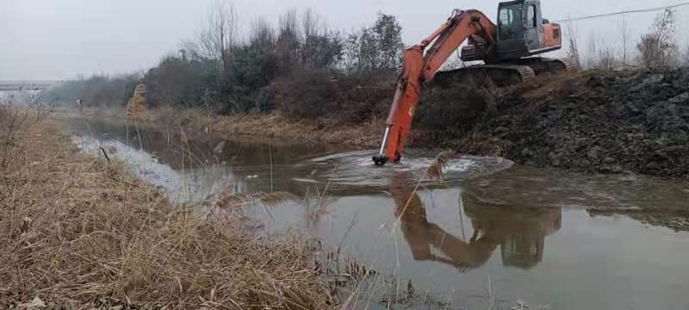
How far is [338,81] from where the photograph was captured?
20453mm

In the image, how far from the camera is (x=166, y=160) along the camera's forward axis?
409 inches

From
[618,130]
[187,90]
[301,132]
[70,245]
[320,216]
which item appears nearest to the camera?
[70,245]

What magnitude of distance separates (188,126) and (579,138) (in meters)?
12.3

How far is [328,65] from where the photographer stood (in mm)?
26359

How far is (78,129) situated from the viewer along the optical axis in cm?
1547

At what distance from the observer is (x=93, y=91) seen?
32938mm

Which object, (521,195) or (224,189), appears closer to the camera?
(224,189)

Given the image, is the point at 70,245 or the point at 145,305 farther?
the point at 70,245

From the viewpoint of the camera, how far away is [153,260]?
12.0 feet

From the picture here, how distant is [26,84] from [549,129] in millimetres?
10867

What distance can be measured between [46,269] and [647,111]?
1072 centimetres

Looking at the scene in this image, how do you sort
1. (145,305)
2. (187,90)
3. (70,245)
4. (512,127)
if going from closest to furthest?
(145,305)
(70,245)
(512,127)
(187,90)

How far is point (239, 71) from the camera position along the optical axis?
27.0 meters

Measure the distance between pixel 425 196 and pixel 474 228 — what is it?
6.20 ft

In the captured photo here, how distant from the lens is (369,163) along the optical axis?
37.9 feet

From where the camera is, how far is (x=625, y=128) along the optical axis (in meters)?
10.2

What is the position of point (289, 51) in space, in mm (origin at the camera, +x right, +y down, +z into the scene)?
(-3027, -5743, 27953)

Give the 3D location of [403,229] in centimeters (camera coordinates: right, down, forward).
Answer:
(75, 95, 644)

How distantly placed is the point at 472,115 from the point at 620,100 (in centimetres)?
364

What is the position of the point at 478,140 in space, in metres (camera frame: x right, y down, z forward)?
(3.37, -0.36, 12.70)

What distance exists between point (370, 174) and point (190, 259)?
6395 mm

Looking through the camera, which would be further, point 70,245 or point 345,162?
point 345,162
